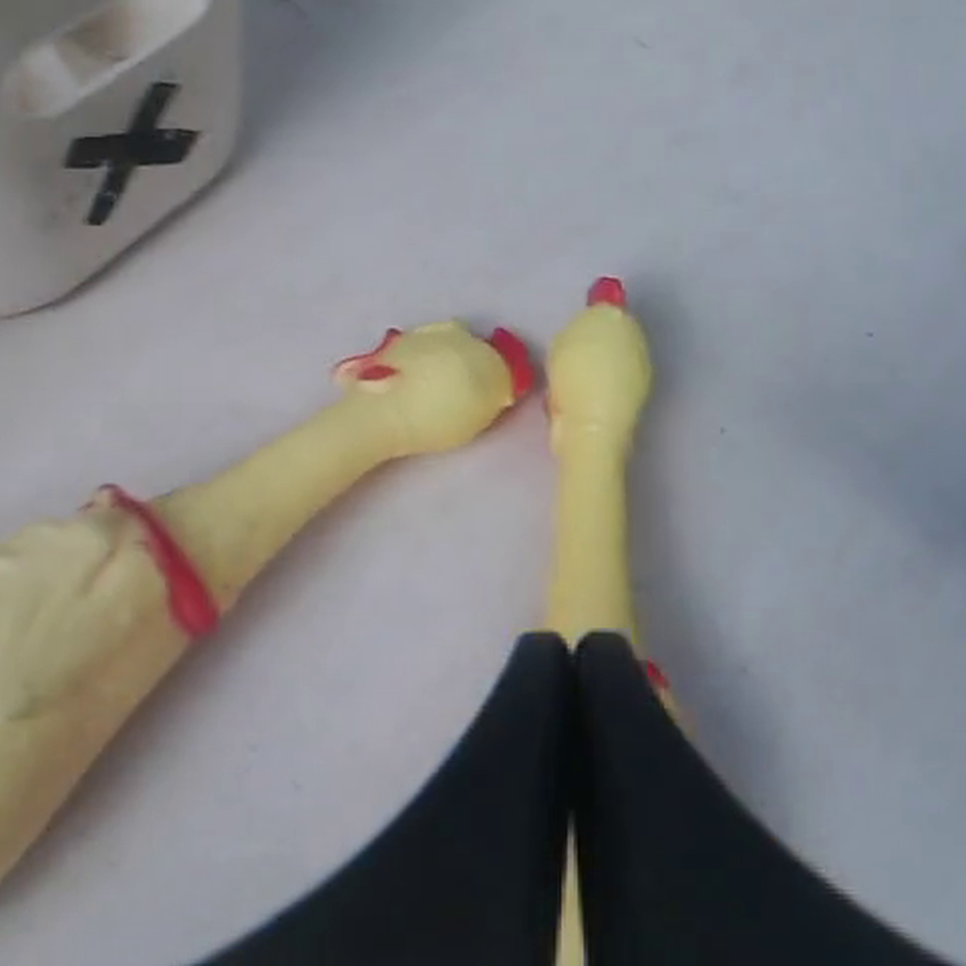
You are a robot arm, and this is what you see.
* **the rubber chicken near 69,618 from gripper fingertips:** 18.3 cm
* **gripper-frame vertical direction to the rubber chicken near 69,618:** down
